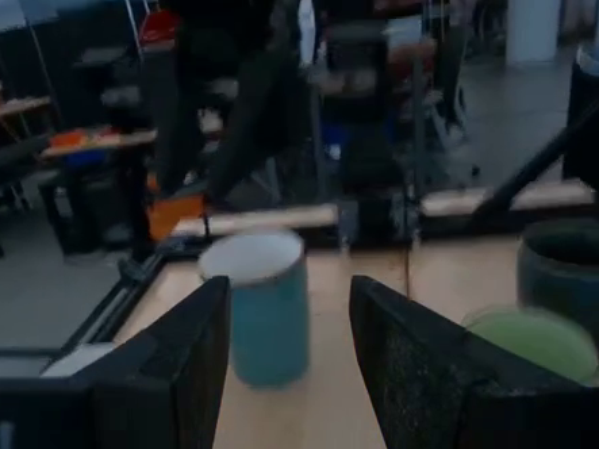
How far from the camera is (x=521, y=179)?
25.62 inches

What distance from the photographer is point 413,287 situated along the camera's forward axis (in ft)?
1.924

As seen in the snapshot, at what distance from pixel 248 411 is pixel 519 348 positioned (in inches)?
8.80

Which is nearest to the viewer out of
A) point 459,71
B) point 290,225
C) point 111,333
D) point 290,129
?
point 290,129

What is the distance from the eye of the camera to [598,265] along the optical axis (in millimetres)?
444

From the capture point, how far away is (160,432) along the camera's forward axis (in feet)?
0.167

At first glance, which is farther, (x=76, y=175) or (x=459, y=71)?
(x=76, y=175)

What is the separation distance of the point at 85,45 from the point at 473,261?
0.553 m

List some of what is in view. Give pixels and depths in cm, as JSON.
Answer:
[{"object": "blue mug", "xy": [256, 307], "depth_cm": 35.1}]

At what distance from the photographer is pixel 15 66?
3.903 metres

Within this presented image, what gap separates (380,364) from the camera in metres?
0.089

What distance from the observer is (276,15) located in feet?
0.799

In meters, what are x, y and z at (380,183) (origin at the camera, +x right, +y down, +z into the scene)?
(0.119, -0.062, 0.669)

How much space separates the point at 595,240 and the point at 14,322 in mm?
2670

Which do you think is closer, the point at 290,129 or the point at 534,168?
the point at 290,129

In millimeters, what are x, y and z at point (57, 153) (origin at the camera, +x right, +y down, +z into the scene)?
(-1722, -506, 2952)

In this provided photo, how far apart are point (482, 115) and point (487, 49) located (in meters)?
1.568

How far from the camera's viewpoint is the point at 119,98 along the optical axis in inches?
9.83
